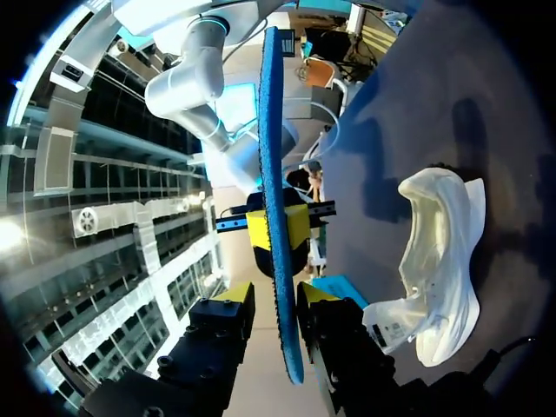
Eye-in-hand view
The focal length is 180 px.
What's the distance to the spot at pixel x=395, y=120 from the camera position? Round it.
0.3 meters
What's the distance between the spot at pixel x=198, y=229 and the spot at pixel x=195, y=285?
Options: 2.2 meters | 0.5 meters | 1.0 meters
2.2 meters
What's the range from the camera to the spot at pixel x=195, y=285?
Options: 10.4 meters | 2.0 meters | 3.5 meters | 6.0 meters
6.0 meters
